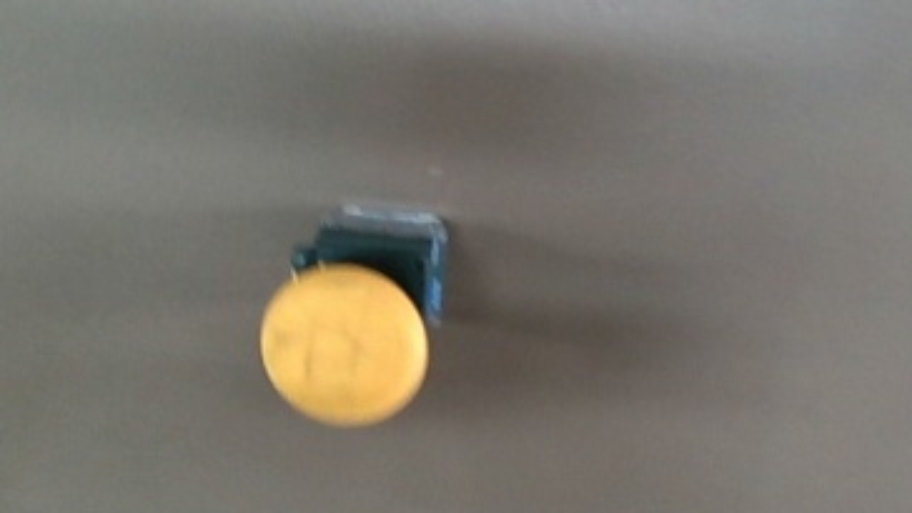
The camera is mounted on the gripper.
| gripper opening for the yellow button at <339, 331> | 0.041 meters. |
